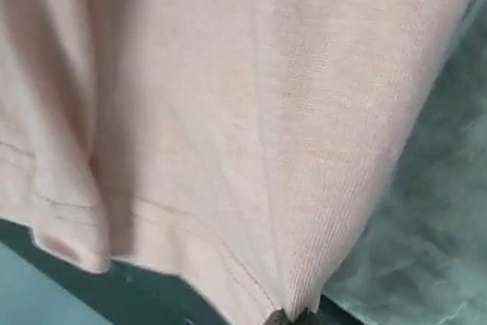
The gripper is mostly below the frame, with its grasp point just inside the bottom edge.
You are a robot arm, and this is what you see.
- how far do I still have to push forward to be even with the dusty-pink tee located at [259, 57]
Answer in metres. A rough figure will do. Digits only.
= 0.04
